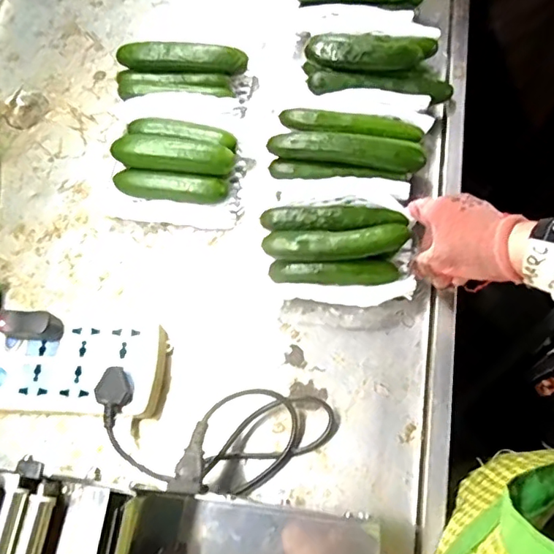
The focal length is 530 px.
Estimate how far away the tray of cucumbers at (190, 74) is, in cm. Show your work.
Endpoints: (117, 74), (245, 70)
True span ~ 15.5 cm
Span in pixels = sqrt((245 - 117)**2 + (74 - 70)**2) = 128 px
Distance = focal length * true span / span in pixels = 530 * 15.5 / 128 = 64.2 cm
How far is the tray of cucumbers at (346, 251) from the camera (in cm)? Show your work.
Endpoints: (260, 223), (412, 223)
True span ~ 15.5 cm
Span in pixels = 412 - 260 = 152 px
Distance = focal length * true span / span in pixels = 530 * 15.5 / 152 = 54.0 cm
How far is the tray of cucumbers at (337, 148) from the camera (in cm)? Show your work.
Endpoints: (266, 145), (424, 147)
True span ~ 17.7 cm
Span in pixels = sqrt((424 - 266)**2 + (147 - 145)**2) = 158 px
Distance = focal length * true span / span in pixels = 530 * 17.7 / 158 = 59.4 cm
